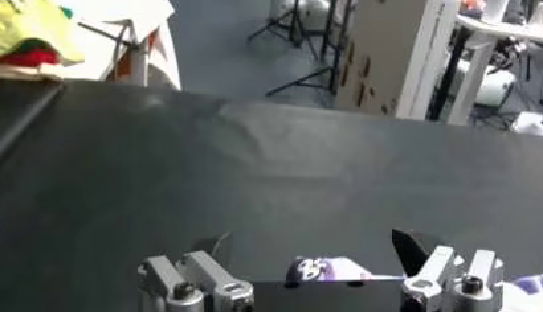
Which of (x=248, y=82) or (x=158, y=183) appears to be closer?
(x=158, y=183)

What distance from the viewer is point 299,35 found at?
3.512 m

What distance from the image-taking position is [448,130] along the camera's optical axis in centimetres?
65.4

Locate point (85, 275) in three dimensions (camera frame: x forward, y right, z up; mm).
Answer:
(345, -142, -91)

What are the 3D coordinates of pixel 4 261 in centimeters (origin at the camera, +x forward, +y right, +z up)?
(34.7, -20.4, -8.0)

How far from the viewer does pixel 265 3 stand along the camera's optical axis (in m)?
4.390

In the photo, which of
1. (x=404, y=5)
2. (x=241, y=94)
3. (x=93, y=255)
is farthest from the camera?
(x=241, y=94)

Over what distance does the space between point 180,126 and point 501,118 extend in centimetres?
278.3

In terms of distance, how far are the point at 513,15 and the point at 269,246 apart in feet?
4.939

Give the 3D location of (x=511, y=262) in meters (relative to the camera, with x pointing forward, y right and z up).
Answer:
(0.424, 0.241, -0.106)

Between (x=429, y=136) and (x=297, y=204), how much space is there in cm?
27.9

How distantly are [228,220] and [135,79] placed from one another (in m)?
0.853

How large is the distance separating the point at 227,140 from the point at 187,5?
144.34 inches

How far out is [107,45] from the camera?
2.465 feet

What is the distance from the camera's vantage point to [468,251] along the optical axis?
42.6 centimetres

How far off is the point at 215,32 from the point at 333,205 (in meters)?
3.115

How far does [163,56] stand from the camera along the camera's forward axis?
3.874ft

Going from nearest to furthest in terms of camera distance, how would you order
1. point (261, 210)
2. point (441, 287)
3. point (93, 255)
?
point (441, 287)
point (93, 255)
point (261, 210)

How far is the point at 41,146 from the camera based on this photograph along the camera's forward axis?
0.476 meters

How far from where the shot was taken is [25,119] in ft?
1.682

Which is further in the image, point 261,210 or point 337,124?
point 337,124

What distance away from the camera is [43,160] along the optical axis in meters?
0.455

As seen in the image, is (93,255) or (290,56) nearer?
(93,255)
